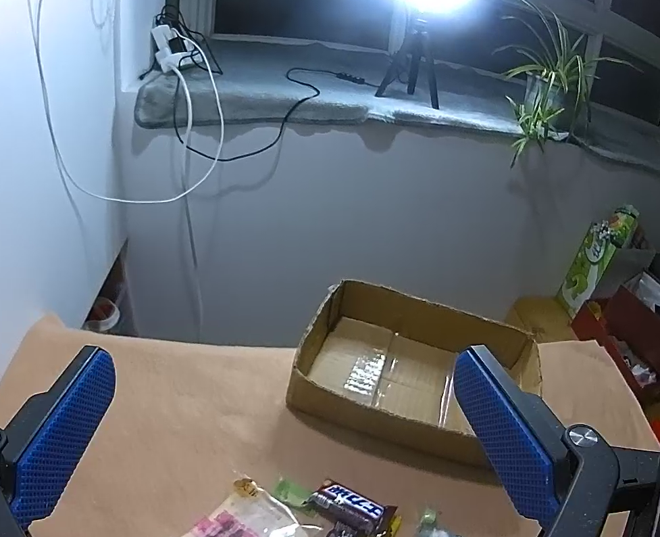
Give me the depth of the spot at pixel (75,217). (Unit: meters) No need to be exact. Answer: 0.54 m.
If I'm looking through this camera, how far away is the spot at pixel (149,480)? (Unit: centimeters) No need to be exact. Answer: 32 cm.
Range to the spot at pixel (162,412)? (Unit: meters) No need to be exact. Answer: 0.38 m.
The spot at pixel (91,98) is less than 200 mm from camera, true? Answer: No.
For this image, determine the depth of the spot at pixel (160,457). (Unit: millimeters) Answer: 338 mm.
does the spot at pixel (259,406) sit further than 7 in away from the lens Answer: Yes.
